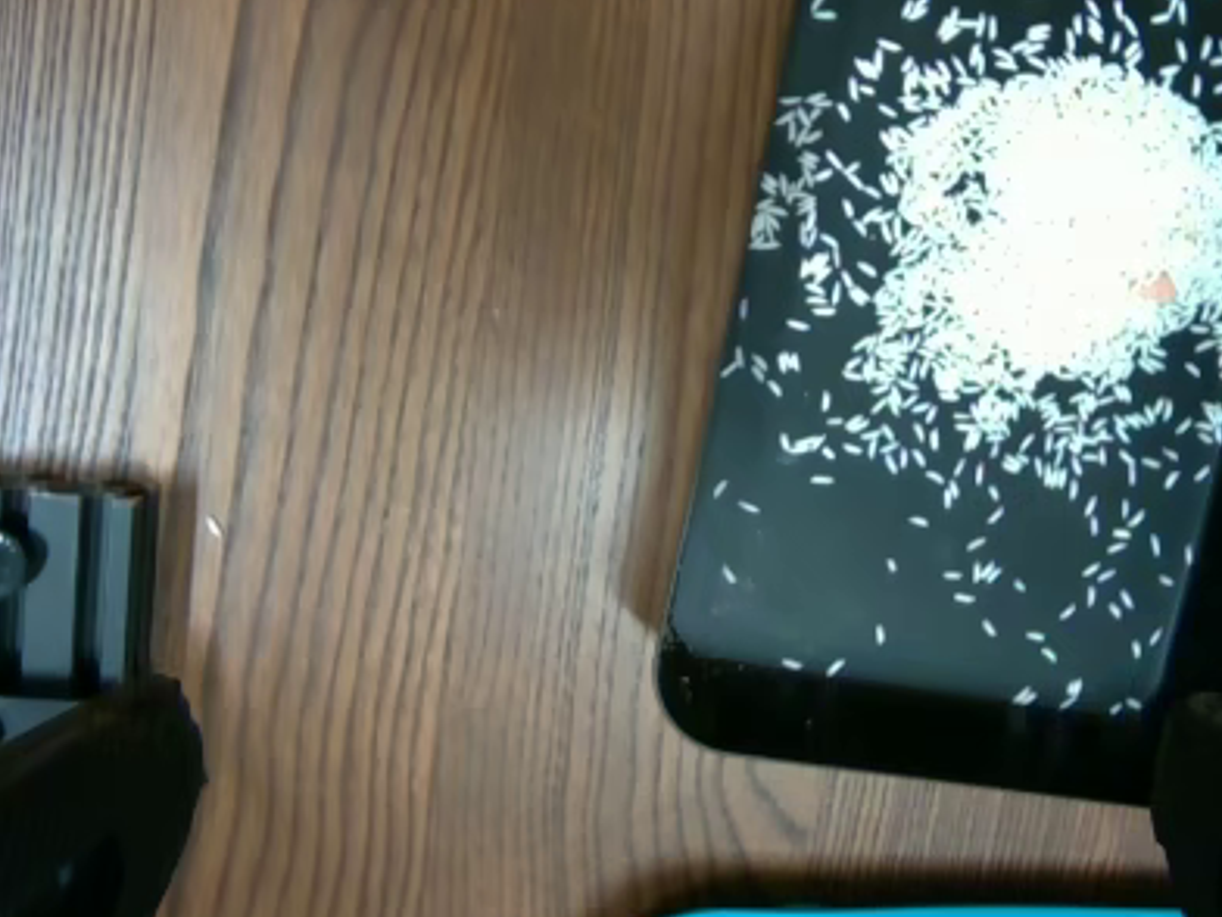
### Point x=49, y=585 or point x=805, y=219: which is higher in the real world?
point x=49, y=585

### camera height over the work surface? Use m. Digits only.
0.295

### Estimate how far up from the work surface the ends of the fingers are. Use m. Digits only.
0.206

